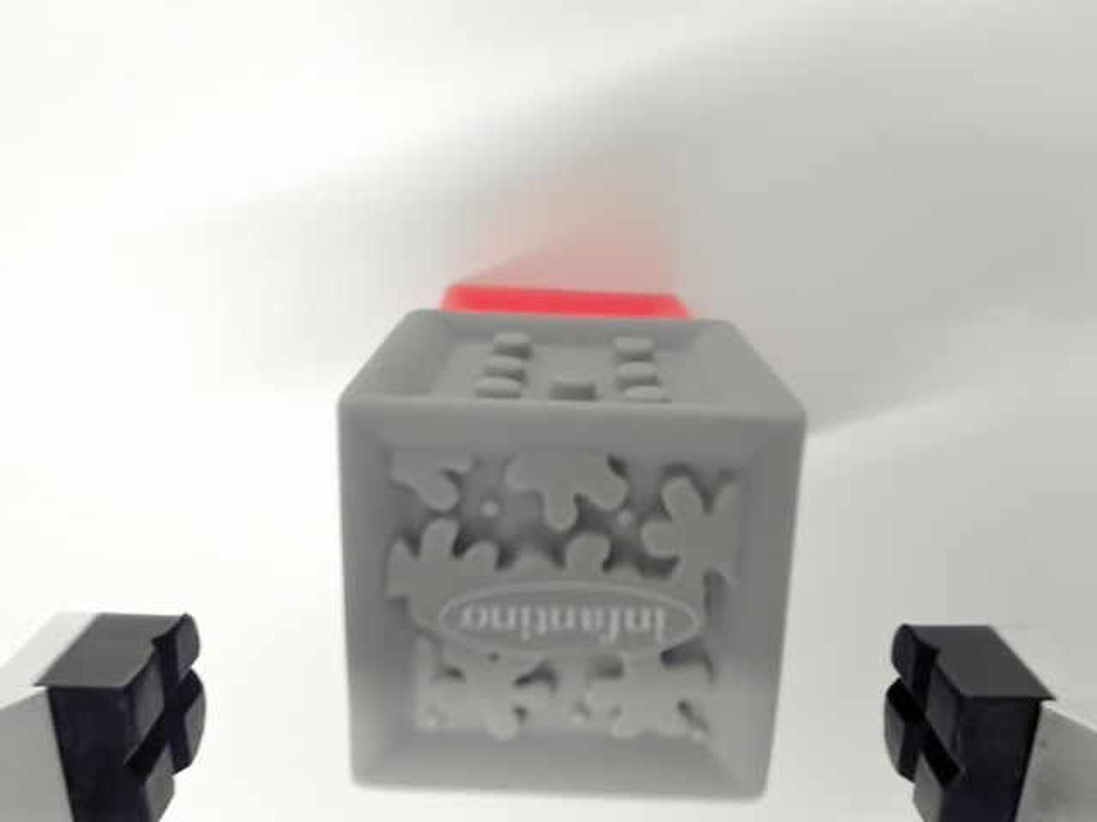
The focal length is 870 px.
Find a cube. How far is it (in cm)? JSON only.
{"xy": [569, 487], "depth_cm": 10.6}
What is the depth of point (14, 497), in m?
0.219
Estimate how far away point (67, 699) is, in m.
0.089
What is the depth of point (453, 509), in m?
0.108
